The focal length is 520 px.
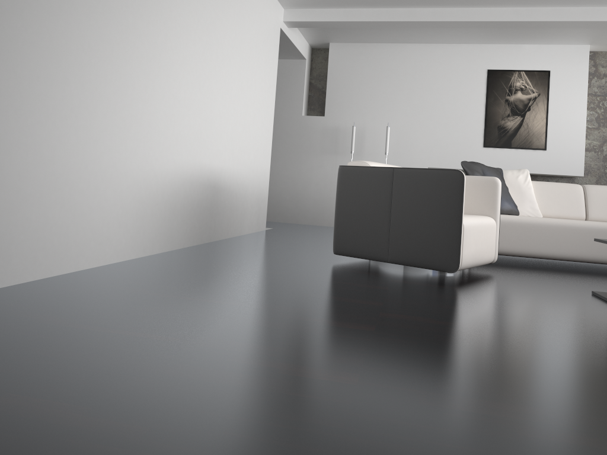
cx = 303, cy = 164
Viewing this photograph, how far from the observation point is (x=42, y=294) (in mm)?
2035

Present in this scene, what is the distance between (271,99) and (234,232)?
162 centimetres

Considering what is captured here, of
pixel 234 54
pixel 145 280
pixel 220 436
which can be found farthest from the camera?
pixel 234 54

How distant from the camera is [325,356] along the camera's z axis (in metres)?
1.51

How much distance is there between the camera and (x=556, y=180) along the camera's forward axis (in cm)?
669

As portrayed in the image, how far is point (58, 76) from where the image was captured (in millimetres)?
2350

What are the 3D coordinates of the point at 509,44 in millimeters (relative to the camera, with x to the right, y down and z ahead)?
(2622, -1531, 6644)

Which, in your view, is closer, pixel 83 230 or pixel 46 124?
pixel 46 124

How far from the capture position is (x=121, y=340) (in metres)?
1.52

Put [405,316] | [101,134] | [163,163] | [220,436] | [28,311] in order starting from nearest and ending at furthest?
[220,436] → [28,311] → [405,316] → [101,134] → [163,163]

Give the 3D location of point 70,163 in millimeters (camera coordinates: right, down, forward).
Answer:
(-1099, -8, 2465)

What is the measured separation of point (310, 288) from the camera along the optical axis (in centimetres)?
254

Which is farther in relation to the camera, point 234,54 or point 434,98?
point 434,98

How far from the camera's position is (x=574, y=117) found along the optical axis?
643 cm

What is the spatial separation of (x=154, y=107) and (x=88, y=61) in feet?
2.25

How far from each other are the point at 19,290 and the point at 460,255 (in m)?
2.26

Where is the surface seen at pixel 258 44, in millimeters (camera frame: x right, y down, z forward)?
(-443, -1174, 5098)

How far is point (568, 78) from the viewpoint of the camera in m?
6.48

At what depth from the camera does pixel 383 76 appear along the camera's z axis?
22.9ft

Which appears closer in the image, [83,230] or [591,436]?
[591,436]

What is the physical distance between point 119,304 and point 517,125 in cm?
580

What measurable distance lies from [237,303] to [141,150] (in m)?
1.36

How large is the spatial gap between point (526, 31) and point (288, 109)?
3.14 metres
